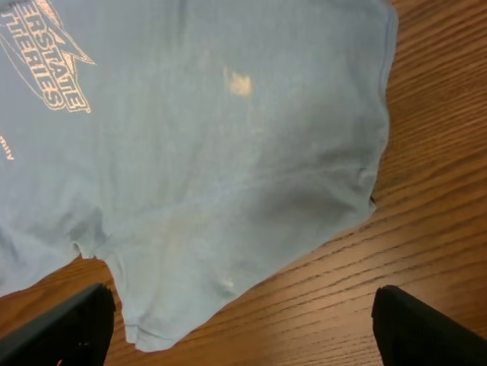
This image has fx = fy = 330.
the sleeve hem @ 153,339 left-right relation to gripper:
left
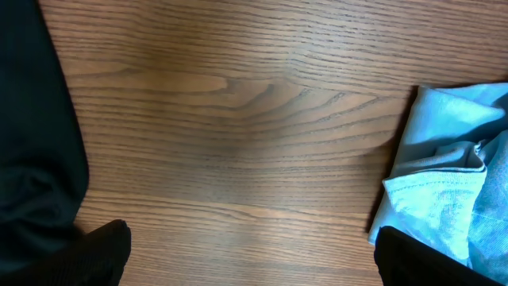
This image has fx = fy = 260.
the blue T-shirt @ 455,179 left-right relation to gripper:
right
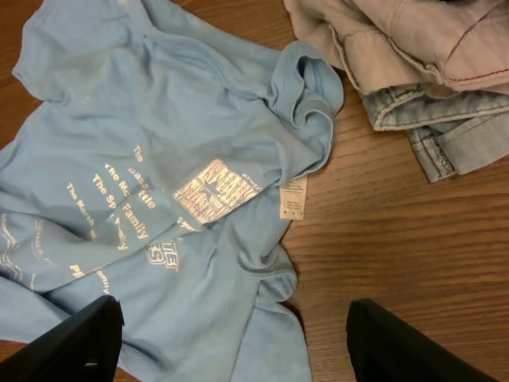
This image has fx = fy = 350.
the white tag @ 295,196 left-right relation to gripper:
right
